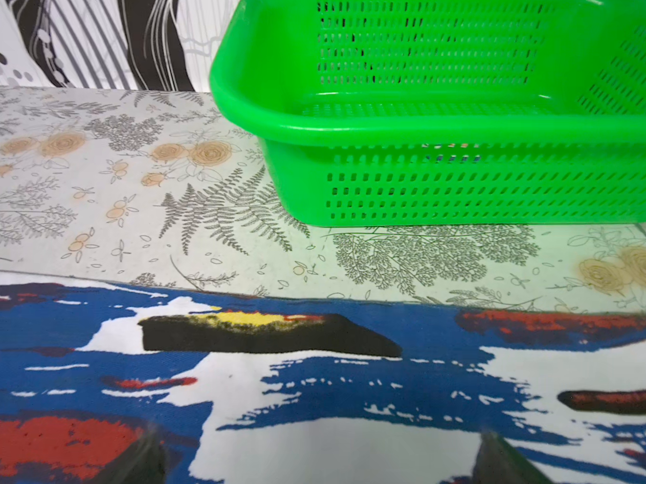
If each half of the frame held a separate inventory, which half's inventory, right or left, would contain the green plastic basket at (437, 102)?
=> right
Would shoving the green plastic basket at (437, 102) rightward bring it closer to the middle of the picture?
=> no
